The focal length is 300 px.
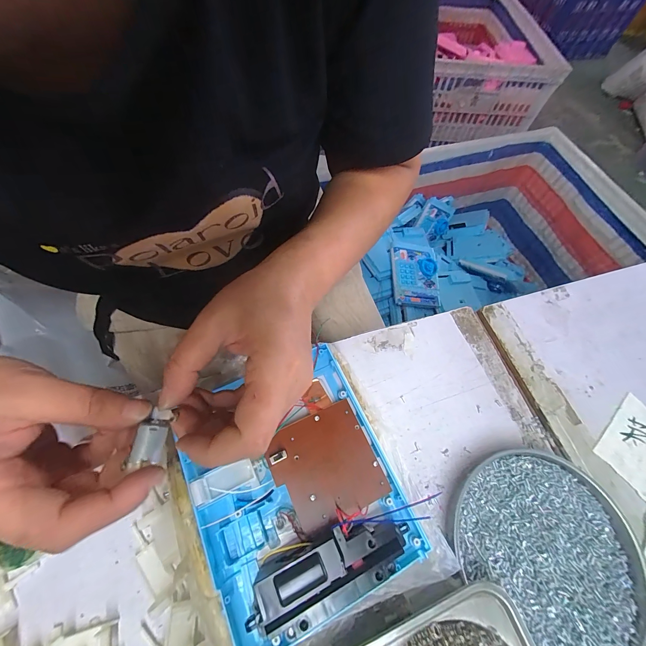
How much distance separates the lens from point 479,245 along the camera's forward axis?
98.3cm

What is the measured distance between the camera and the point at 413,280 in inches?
29.50

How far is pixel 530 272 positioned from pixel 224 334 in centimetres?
127.2

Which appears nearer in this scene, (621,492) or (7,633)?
(7,633)

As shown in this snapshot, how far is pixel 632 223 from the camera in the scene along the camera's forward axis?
0.803 meters

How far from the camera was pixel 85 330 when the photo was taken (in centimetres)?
53.9

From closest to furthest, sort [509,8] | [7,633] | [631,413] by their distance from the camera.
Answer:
[7,633]
[631,413]
[509,8]

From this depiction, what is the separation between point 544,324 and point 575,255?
877mm

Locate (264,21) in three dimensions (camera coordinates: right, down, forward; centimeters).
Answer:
(-2.8, -14.5, 14.7)

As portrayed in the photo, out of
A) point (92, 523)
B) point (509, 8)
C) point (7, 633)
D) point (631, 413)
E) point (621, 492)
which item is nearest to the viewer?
point (92, 523)

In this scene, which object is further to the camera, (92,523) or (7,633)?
(7,633)

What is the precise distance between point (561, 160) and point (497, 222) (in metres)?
0.286

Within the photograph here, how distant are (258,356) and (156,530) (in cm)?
17.4

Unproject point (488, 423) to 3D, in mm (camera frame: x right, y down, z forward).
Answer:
(154, 94, 285)

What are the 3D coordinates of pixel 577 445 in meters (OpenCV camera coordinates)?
(0.227, 0.109, 0.272)

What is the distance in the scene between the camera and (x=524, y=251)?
1.124m

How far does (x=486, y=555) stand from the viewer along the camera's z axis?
228 mm

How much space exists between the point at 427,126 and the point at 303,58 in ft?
0.464

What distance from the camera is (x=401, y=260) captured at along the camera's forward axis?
749mm

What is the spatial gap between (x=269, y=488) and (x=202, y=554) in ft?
0.178

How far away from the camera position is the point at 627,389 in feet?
0.982

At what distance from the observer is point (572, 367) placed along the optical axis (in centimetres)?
30.3

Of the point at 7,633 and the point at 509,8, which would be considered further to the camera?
the point at 509,8
